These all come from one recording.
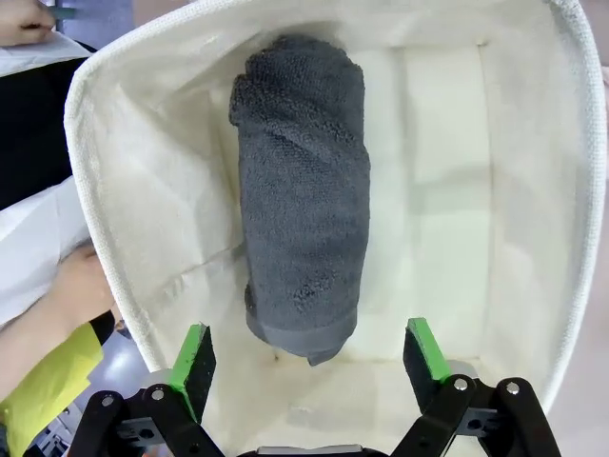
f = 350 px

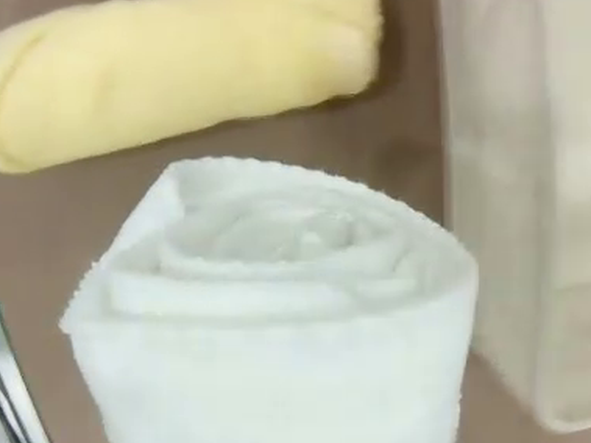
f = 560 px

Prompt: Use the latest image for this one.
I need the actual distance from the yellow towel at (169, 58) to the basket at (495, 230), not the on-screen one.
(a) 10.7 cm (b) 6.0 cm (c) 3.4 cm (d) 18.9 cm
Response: d

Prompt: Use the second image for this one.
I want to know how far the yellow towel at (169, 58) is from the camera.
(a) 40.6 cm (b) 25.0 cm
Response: b

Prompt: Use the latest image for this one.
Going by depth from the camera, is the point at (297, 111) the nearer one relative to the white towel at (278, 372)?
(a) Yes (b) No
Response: b

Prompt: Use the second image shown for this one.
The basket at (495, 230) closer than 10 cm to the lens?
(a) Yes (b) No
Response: b

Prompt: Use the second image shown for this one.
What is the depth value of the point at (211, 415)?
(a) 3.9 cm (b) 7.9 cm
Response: b

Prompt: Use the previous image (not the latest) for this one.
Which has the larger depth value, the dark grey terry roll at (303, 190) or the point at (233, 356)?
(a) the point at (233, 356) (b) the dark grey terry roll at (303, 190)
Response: a

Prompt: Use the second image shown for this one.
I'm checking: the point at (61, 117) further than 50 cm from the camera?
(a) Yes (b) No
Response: b

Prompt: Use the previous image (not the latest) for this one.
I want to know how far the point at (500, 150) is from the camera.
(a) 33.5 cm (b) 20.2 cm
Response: b

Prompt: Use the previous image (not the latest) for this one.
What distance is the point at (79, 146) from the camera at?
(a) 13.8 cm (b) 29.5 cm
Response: a

